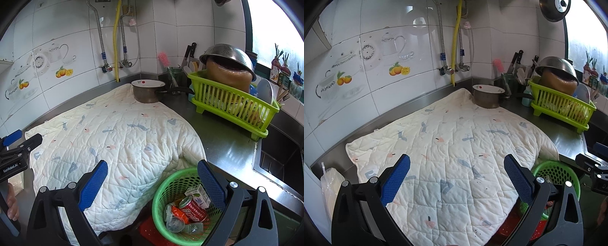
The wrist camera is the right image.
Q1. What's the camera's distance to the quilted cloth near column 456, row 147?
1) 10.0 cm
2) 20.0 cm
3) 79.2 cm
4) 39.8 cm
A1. 4) 39.8 cm

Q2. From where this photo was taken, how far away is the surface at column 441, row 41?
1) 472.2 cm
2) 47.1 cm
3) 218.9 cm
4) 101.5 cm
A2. 2) 47.1 cm

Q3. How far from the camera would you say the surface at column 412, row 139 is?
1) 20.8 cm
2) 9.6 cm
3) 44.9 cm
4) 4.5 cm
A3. 3) 44.9 cm

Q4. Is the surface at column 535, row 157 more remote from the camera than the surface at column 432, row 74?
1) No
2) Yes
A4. 1) No

